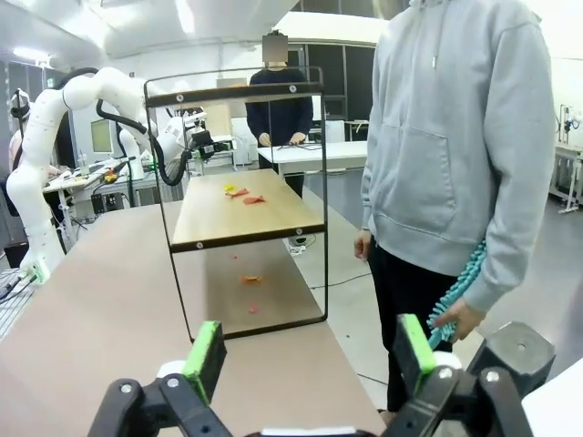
Could you estimate how far the teal duster at [459, 292] is from the camera? No need to be exact. Don't use digits.
Twenty-three inches.
Is pixel [112, 280] nearer to the point the photo was taken from than pixel [525, 33]?
No.
What's the as-the-crow-flies distance from the teal duster at [459, 292] to the shelf at [240, 218]? No need to be exact. Don't use digits.
Seventeen inches.
What's the depth to the shelf at [240, 218]? No need to be exact. Don't use digits.
Nineteen inches.
I want to know how far pixel [354, 386] is from the camera. No need to be exact. Don't use digits.
Fourteen inches.
Estimate the distance between the camera and pixel [55, 303]. No need to be exact. Don't use digits.
Twenty-two inches.
I'm wondering how far pixel [467, 74] is from pixel [354, 386]. No need to be exact. Don't use digits.
Twenty inches.
